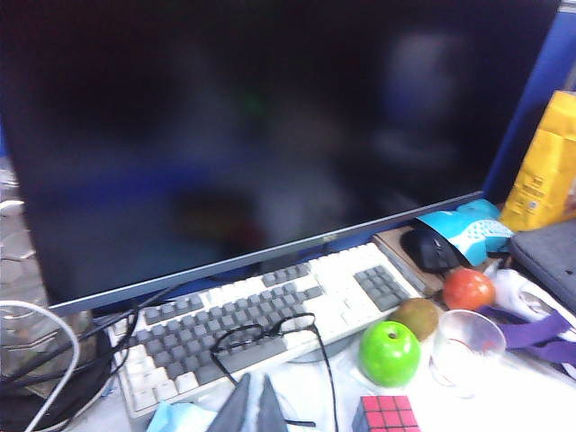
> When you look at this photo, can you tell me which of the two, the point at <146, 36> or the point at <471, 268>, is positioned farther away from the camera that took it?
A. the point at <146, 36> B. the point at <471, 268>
B. the point at <471, 268>
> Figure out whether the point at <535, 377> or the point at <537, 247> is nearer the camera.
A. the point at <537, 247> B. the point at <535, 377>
B. the point at <535, 377>
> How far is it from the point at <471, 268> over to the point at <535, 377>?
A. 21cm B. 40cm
A. 21cm
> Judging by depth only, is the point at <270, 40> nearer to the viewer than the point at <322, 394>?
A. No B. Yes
B. Yes
